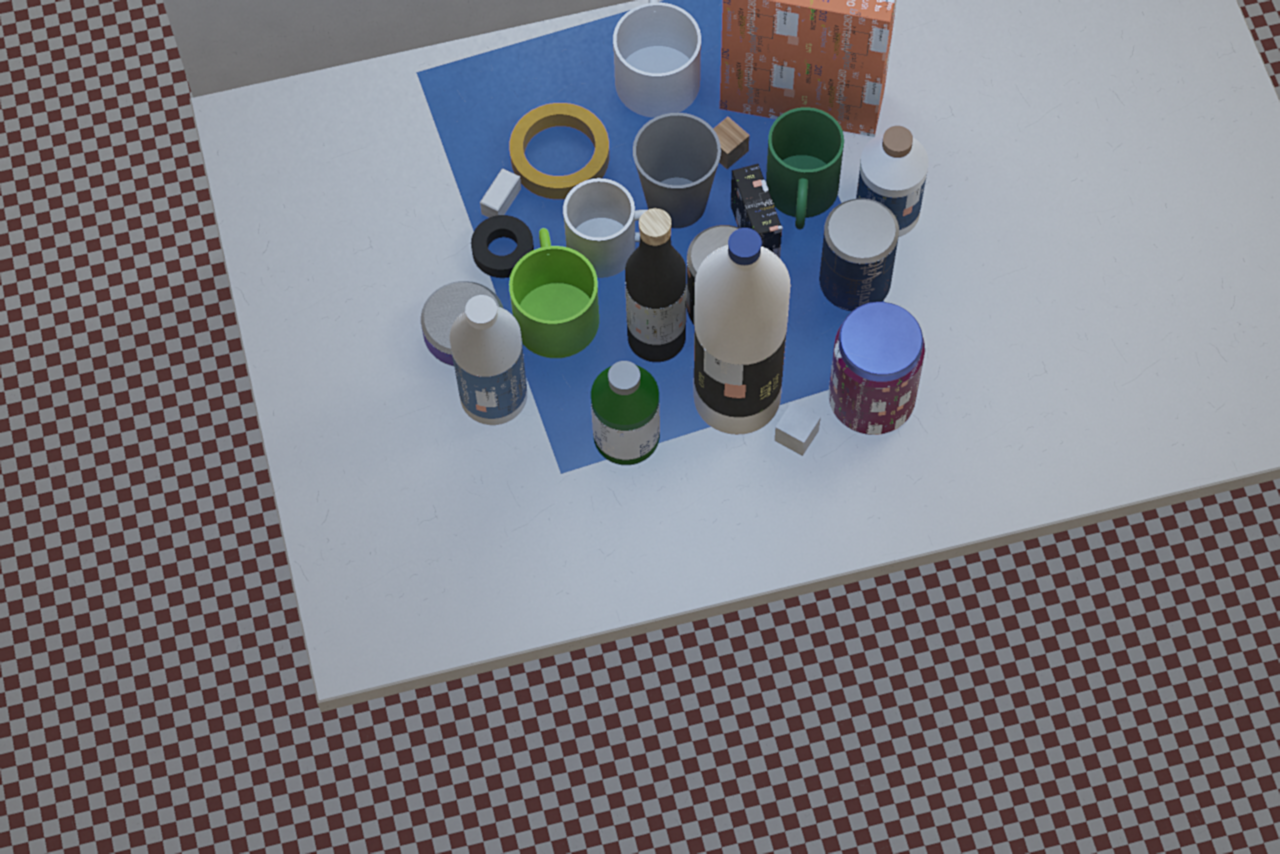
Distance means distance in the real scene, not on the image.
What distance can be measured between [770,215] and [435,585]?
502 mm

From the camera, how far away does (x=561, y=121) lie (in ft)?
8.875

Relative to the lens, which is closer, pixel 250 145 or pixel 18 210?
pixel 250 145

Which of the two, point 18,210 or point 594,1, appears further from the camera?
point 18,210

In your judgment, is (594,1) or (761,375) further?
(594,1)

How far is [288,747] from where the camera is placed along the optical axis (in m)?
3.123

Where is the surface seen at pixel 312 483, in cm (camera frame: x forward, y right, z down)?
(253.9, -32.5, 5.6)

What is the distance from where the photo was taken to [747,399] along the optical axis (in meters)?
2.485

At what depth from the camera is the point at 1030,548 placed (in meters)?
3.223

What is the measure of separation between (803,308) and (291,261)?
0.531m

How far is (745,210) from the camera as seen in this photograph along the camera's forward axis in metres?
2.587

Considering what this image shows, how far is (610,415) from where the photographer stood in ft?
8.060

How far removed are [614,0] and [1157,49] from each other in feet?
2.258

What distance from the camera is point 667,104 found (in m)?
2.695

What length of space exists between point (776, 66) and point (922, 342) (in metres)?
0.360

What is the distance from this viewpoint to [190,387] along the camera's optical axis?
3.336 m

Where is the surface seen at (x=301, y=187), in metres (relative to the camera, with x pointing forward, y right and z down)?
(2.686, -0.355, -0.251)
